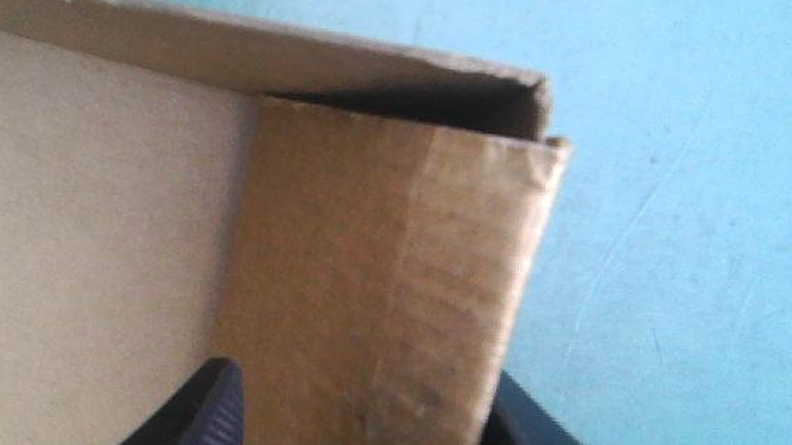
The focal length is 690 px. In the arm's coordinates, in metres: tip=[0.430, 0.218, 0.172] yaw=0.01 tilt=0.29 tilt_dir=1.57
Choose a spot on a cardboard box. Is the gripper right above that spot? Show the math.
Cardboard box: at (148, 187)
Spot straight below the gripper: (346, 317)
Error right in the picture ≈ -0.057 m
Error up in the picture ≈ 0.037 m
Picture right, in the arm's axes = (cos(yaw), sin(yaw)) = (cos(0.01), sin(0.01)) = (1.000, 0.010)
Picture up, in the arm's axes = (-sin(yaw), cos(yaw)) = (-0.010, 1.000)
Move = error right · picture right + error up · picture up = -0.057 · (1.000, 0.010) + 0.037 · (-0.010, 1.000) = (-0.057, 0.036) m
New position = tip + move = (0.430, 0.218) + (-0.057, 0.036) = (0.373, 0.254) m
Distance to move = √((-0.057)² + 0.036²) = 0.067 m
Lined up (within 0.02 m)? 0.067 ≥ 0.02, so no
